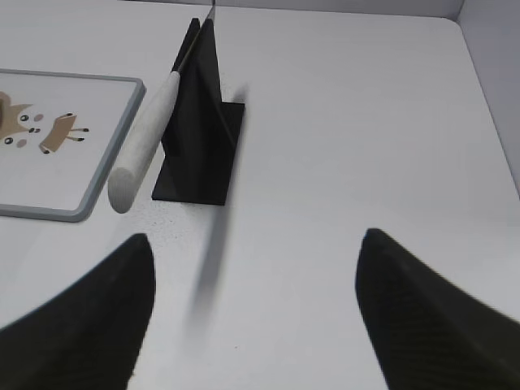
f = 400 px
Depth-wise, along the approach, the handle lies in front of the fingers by 146 mm.
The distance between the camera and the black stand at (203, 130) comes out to 410 mm.
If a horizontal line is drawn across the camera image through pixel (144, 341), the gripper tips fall above it.
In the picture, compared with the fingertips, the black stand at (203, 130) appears higher.
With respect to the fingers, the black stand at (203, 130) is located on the left.
